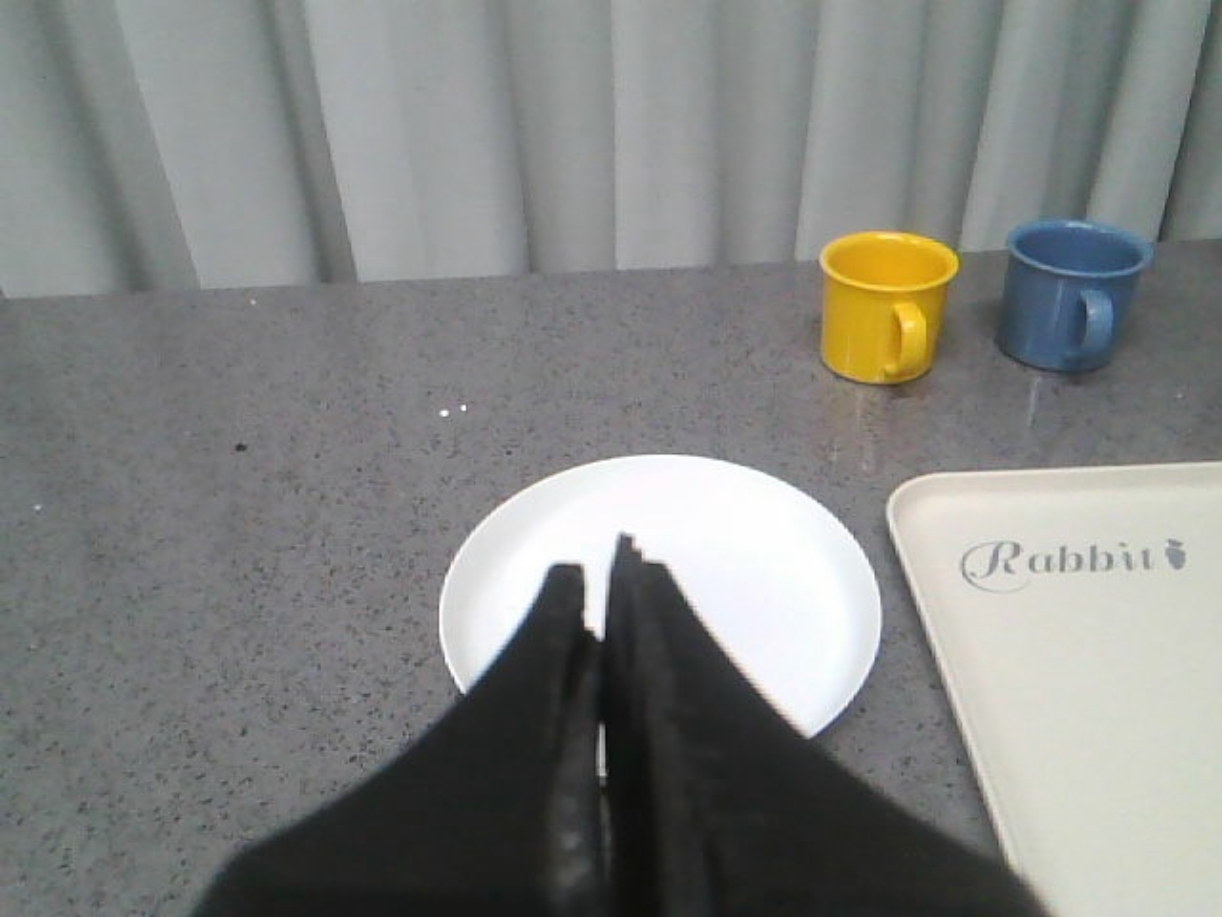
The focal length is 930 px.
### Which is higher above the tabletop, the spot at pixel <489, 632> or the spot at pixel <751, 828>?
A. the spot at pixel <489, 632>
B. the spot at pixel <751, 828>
B

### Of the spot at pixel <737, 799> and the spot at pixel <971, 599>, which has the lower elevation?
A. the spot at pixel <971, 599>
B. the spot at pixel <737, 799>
A

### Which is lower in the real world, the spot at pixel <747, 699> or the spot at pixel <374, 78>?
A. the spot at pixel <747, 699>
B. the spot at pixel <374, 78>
B

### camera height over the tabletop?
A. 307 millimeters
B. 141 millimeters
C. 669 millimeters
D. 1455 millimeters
A

